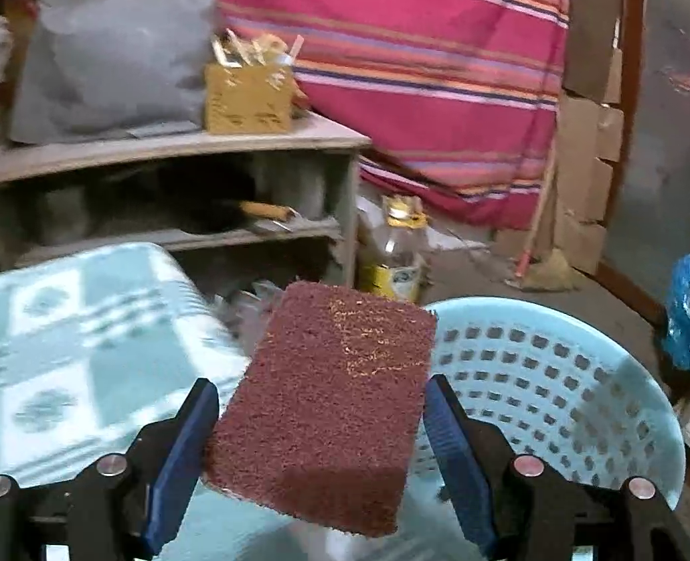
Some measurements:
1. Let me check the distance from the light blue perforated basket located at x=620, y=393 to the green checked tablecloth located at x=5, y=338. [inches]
21.5 inches
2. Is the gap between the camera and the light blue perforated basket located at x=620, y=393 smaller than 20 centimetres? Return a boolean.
False
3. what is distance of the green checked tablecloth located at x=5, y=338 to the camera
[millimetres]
275 millimetres
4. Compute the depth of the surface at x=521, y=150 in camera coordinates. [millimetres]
1357 millimetres
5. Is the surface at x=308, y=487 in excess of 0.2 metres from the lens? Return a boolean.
False
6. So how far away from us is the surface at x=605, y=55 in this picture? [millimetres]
1194 millimetres
